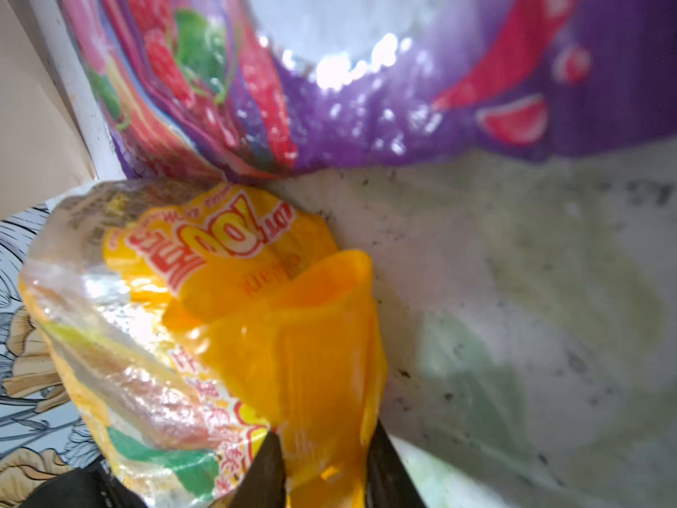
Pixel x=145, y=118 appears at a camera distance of 8 cm.
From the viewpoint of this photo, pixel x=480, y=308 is 7 cm away.
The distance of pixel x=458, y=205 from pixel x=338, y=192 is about 3 cm.
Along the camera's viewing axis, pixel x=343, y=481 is 8 cm out.
